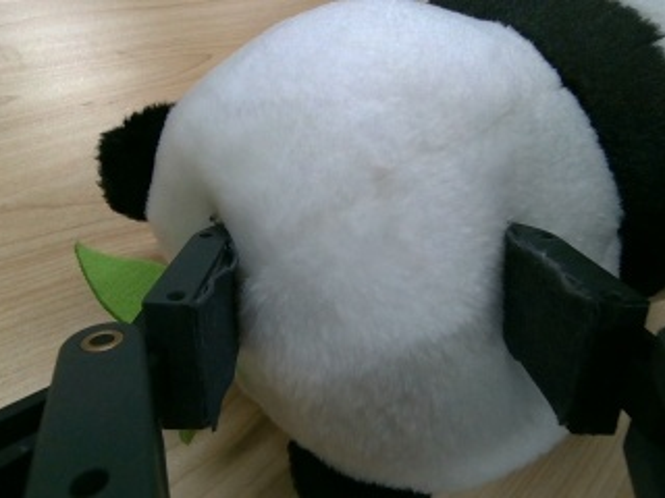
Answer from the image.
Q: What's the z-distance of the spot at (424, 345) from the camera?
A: Approx. 3.2 inches.
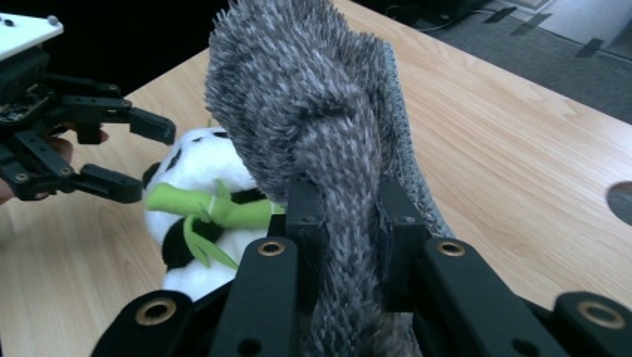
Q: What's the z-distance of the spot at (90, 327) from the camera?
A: Approx. 11.7 inches.
